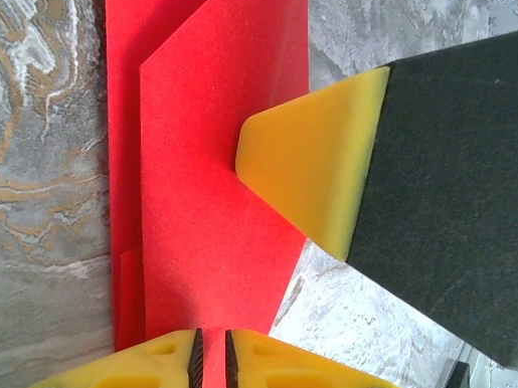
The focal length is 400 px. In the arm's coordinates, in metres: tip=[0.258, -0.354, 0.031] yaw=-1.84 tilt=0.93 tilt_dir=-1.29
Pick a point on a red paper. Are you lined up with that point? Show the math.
Red paper: at (215, 31)
Where the gripper would land if it went straight down: (169, 336)
Offset right in the image ≈ 0.013 m
Offset up in the image ≈ 0.081 m
Image right, in the arm's axes = (cos(yaw), sin(yaw)) = (cos(-1.84), sin(-1.84)) = (-0.266, -0.964)
Image up, in the arm's axes = (-sin(yaw), cos(yaw)) = (0.964, -0.266)
Move = offset right × image right + offset up × image up = 0.013 × (-0.266, -0.964) + 0.081 × (0.964, -0.266) = (0.075, -0.034) m
Goal = tip + move = (0.258, -0.354) + (0.075, -0.034) = (0.333, -0.388) m
Length of the move = √(0.075² + (-0.034)²) = 0.082 m
Lined up (within 0.02 m)? 0.082 ≥ 0.02, so no
